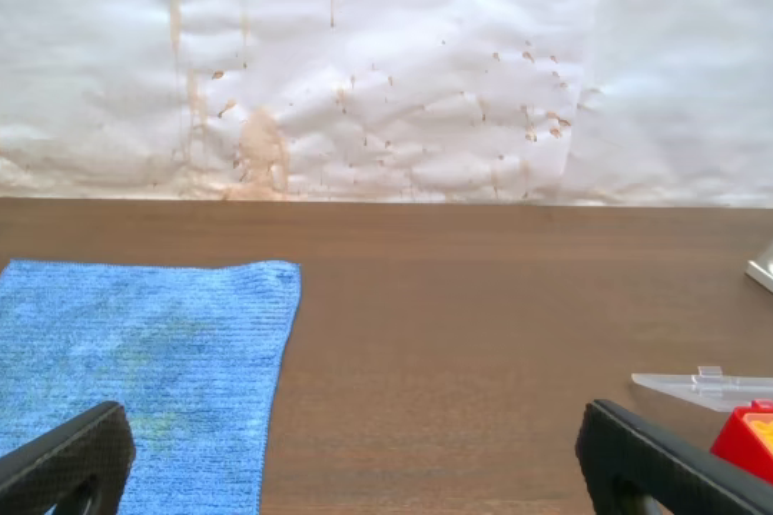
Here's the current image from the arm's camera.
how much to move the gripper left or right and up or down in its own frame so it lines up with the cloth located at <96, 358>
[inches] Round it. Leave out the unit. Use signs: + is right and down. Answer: -8, 6
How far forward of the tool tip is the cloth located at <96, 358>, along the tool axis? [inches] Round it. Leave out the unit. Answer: 8
